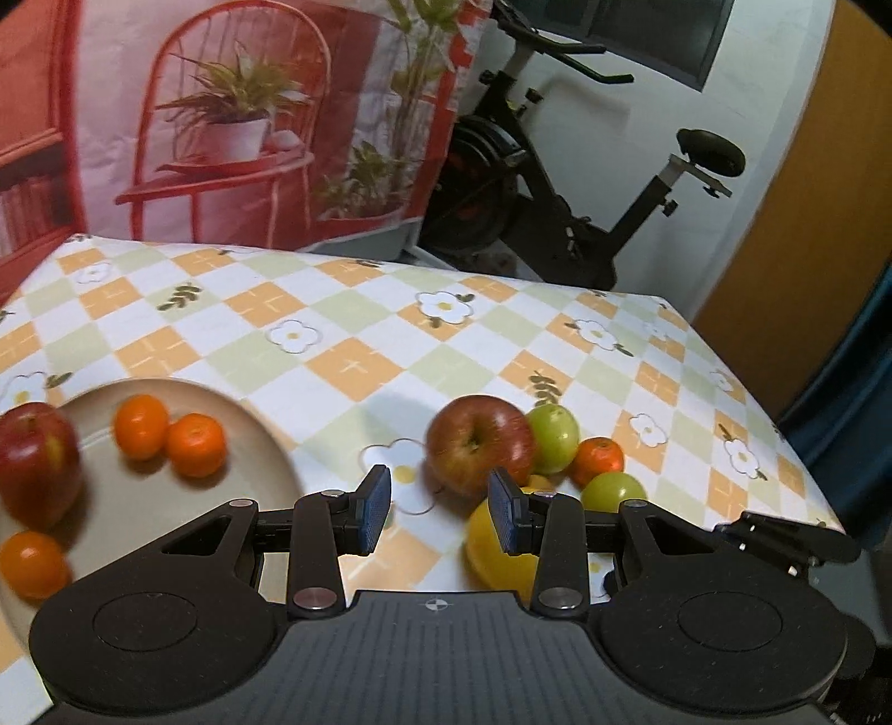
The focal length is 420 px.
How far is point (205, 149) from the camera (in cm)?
60.1
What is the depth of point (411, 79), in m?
0.882
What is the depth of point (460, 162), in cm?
125.1
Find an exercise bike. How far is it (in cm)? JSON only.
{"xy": [475, 207], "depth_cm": 131.3}
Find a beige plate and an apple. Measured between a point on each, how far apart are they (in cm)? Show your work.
Beige plate: at (128, 507), depth ≈ 17.9 cm
Apple: at (478, 434), depth ≈ 22.9 cm
Gap in the image plane ≈ 20.1 cm
Depth gap = 22.9 − 17.9 = 5.0 cm
Straight-line distance = √(gap in the image plane² + depth gap²) = √(20.1² + 5.0²) = 20.7 cm
